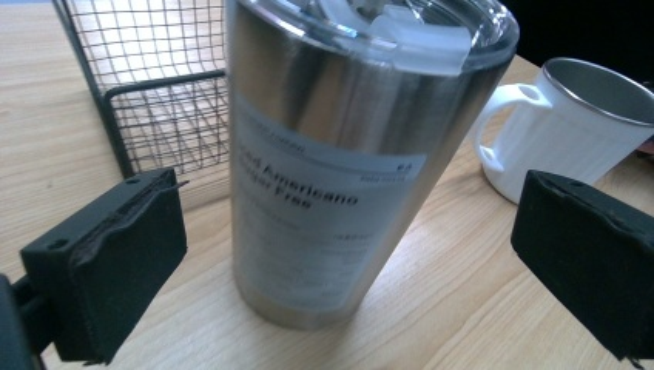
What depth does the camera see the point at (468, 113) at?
The camera is 91 millimetres from the point at (468, 113).
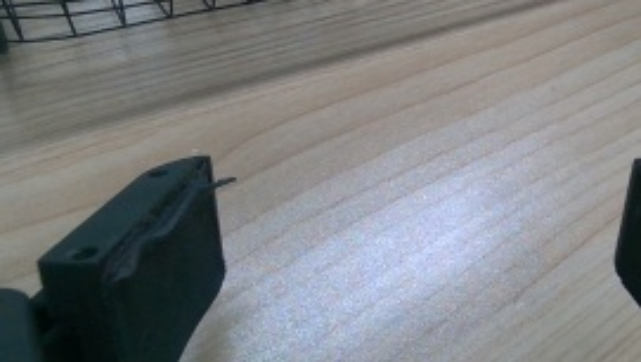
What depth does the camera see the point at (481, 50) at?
The camera is 179 millimetres from the point at (481, 50).
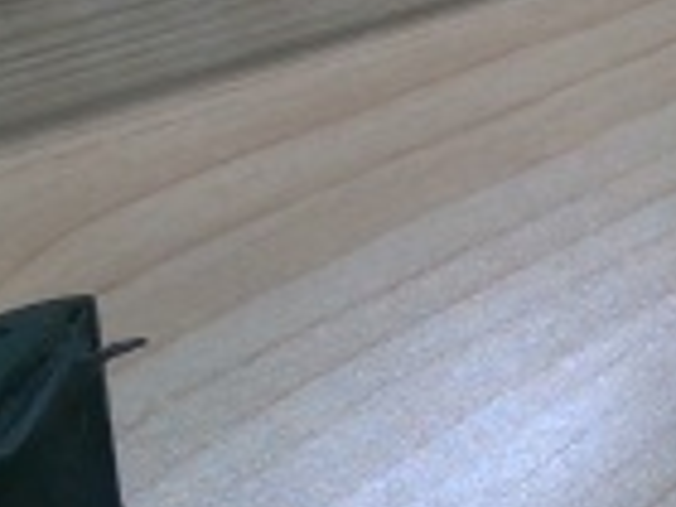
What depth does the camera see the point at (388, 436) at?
The camera is 132 millimetres from the point at (388, 436).
